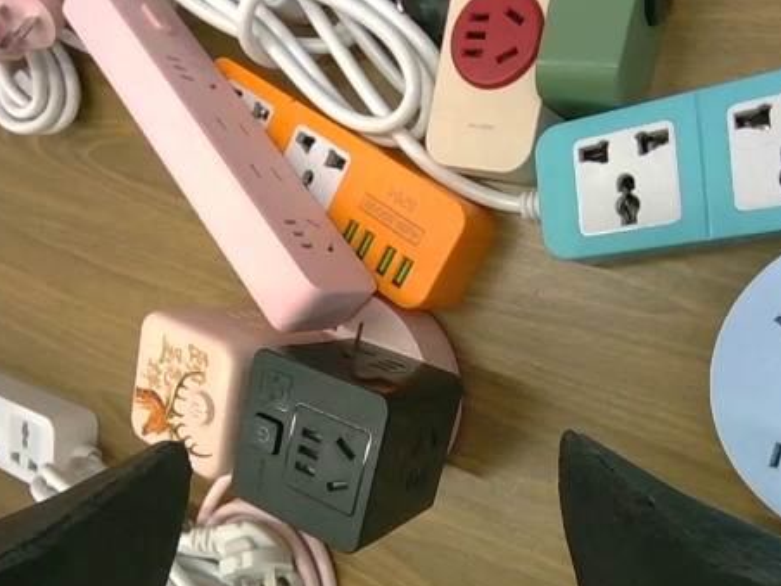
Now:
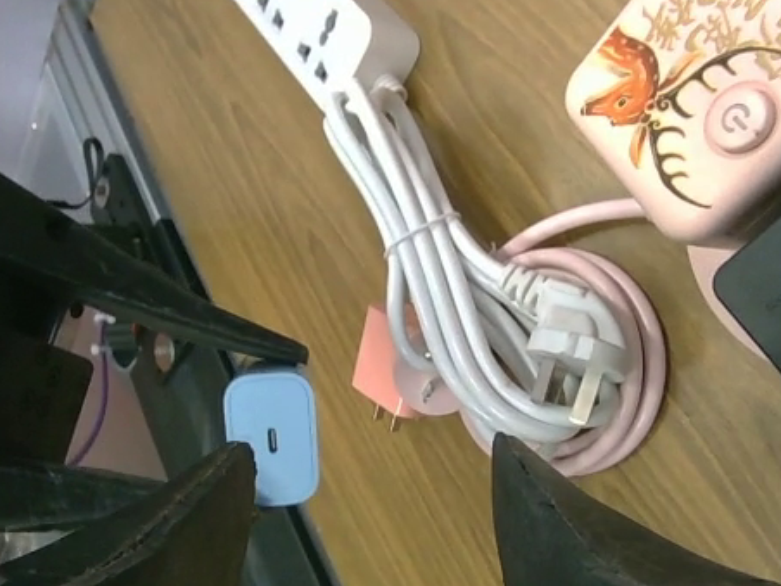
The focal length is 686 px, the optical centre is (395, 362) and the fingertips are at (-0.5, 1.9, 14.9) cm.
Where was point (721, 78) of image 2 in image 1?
[184, 393]
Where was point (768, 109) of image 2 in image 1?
[205, 399]
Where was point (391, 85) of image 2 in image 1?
[83, 452]
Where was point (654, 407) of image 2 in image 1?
[328, 574]
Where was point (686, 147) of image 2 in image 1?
[189, 430]
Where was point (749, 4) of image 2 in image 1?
[176, 356]
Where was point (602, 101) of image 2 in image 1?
[148, 424]
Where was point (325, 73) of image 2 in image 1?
[35, 465]
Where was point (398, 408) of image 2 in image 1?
out of view
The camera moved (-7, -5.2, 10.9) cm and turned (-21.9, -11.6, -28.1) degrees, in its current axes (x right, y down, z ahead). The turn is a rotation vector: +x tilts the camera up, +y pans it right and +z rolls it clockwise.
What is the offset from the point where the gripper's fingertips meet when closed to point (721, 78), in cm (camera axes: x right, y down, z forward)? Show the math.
Match in image 1: (184, 393)
Lens distortion: small
Corrected for the turn = (184, 393) rotated by (21.9, 11.6, 28.1) degrees = (391, 59)
Parallax in x = 391 - 721 = -330 px
Pixels from centre = 391 - 395 = -4 px
Depth = (focal length × move right - pixels from centre × move ahead) / parallax = (686 × (-7) - (-4) × 10.9) / (-330) = (-4802 - (-43.6)) / (-330) = -4758.4 / (-330) = 14.4 cm
Right of the camera = (x - centre x) × depth / focal length = (721 - 395) × 14.4 / 686 = 6.8 cm
Down from the camera = (y - centre y) × depth / focal length = (78 - 362) × 14.4 / 686 = -6.0 cm
From the fingertips = (right, down, depth) - fingertips = (6.8, -6.0, 14.4) - (-0.5, 1.9, 14.9) = (7.3, -7.9, -0.5) cm
Would closing now pinch that exact spot? no
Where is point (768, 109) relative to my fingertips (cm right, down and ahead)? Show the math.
Match in image 1: (205, 399)
Lens distortion: small
Corrected for the turn = (205, 399) rotated by (21.9, 11.6, 28.1) degrees = (407, 75)
Parallax in x = 407 - 768 = -361 px
Pixels from centre = 407 - 395 = 12 px
Depth = (focal length × move right - pixels from centre × move ahead) / parallax = (686 × (-7) - 12 × 10.9) / (-361) = (-4802 - 130.8) / (-361) = -4932.8 / (-361) = 13.7 cm
Right of the camera ≈ 7.6 cm
Down from the camera ≈ -5.1 cm
From the fingertips = (right, down, depth) - fingertips = (7.6, -5.1, 13.7) - (-0.5, 1.9, 14.9) = (8.1, -7.0, -1.2) cm
Would closing now pinch that exact spot? no
